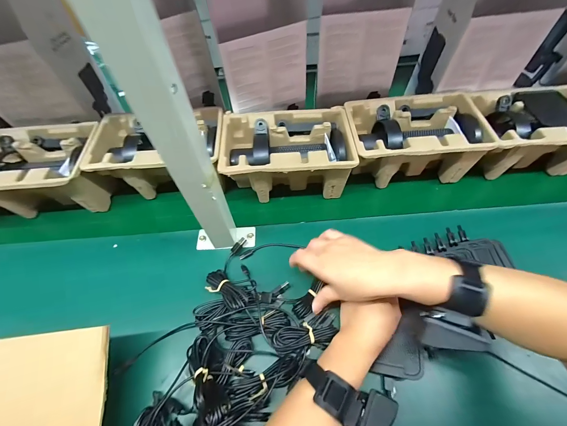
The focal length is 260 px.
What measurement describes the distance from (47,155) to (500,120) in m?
0.856

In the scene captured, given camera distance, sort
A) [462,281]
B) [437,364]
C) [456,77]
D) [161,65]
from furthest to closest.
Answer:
[456,77] → [437,364] → [462,281] → [161,65]

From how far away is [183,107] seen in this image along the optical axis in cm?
23.4

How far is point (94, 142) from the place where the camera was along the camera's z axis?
0.446 meters

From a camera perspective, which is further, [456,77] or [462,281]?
[456,77]

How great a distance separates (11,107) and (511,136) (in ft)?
2.877

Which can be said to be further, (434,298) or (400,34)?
(400,34)

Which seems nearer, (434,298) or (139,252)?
(434,298)

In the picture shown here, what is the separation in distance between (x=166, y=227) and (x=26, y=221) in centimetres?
27.4

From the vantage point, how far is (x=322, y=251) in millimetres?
320

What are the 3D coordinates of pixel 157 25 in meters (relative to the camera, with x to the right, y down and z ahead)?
(-0.095, -0.141, 0.194)

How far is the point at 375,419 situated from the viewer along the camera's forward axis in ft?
0.882

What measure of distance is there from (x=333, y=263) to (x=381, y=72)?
40.5 centimetres

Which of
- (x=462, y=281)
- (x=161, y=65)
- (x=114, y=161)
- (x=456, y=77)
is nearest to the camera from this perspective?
(x=161, y=65)

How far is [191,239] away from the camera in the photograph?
1.661 feet

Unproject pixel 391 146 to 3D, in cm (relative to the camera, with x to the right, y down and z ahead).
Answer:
(18.8, -11.7, 44.9)

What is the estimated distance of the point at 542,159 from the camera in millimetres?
513

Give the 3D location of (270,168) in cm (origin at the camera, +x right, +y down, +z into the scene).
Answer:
(-2.0, -7.1, 40.9)

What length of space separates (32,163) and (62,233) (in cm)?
14.2

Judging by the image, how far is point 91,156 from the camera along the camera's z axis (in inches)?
17.00

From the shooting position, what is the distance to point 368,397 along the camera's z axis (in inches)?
11.05

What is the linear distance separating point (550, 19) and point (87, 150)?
789mm

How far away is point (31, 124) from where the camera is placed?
0.506m
